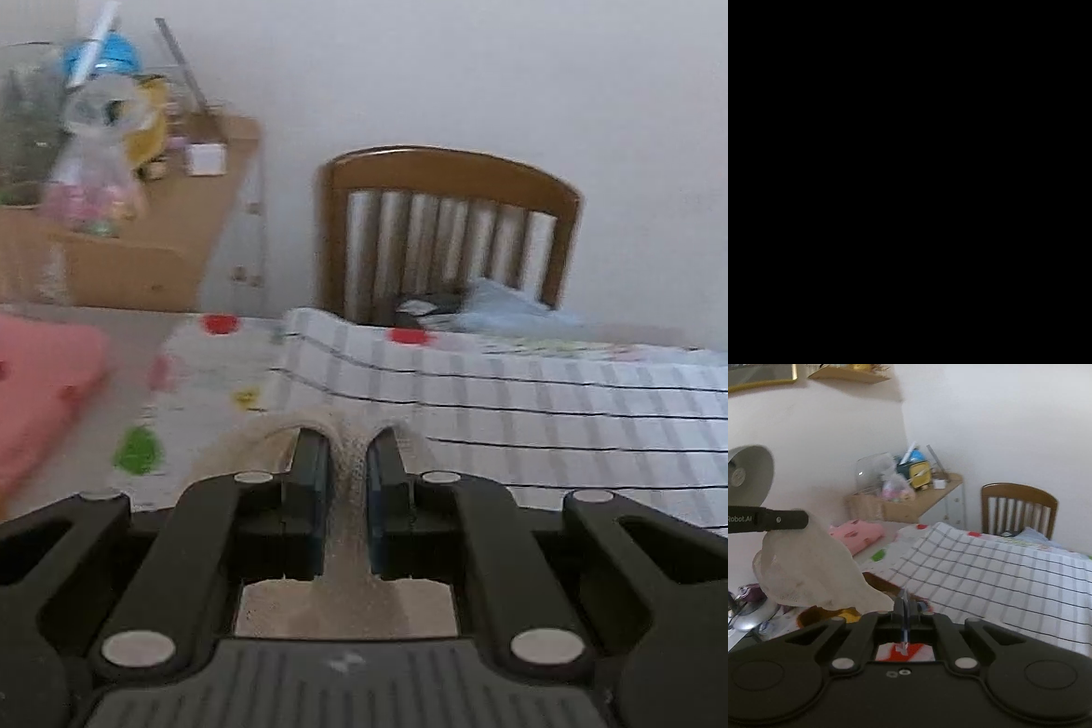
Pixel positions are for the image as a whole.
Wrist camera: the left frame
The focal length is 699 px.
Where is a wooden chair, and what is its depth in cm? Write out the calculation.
Location: (445, 225)
Endpoints: (319, 234), (575, 240)
Size in the image = sqrt((575 - 319)^2 + (240 - 234)^2) = 256 px
True size ≈ 47.6 cm
Distance from the camera = focal length * true size / size in the image = 699 * 47.6 / 256 = 130.0 cm
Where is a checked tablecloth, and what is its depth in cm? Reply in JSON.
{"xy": [678, 430], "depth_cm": 58.1}
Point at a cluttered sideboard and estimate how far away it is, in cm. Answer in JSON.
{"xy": [91, 234], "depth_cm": 71.7}
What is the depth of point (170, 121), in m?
1.162
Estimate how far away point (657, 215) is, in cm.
135.8
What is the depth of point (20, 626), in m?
0.059
